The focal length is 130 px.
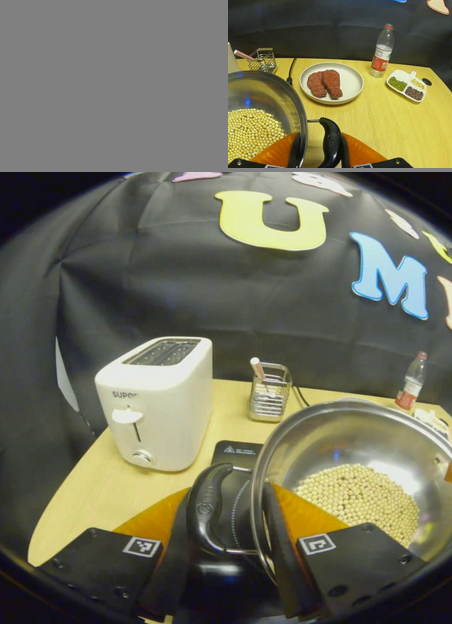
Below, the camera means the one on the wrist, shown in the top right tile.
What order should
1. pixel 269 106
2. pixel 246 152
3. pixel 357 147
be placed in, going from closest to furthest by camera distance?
pixel 357 147 → pixel 246 152 → pixel 269 106

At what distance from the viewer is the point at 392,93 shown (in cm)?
41.2

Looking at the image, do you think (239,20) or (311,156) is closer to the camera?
(311,156)

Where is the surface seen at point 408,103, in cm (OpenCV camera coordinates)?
(23.1, 7.3, 37.4)

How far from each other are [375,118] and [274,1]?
611 millimetres

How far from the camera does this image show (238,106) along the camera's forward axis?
188 millimetres

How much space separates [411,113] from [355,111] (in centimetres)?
18.6

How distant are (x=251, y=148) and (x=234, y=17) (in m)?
0.64

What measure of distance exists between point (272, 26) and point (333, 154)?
573mm

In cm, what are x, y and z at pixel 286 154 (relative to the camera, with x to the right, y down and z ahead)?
(-4.1, 6.7, 8.2)

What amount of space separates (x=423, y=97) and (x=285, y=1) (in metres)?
0.67

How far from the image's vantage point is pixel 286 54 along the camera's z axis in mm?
539

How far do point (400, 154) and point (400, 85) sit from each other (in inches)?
10.86

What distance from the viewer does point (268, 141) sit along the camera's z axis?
0.16 meters

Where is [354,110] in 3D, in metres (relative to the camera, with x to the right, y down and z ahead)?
(0.043, 0.082, 0.341)

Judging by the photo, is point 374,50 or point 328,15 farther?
point 374,50

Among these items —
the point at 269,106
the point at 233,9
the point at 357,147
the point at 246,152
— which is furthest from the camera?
the point at 233,9

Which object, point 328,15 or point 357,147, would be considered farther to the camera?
point 328,15

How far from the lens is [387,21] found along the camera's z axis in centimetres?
46.3

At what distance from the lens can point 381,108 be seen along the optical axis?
35.5 cm

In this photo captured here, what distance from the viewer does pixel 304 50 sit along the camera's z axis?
0.54 metres

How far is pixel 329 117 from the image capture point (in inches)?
12.42

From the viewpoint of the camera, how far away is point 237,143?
0.13m
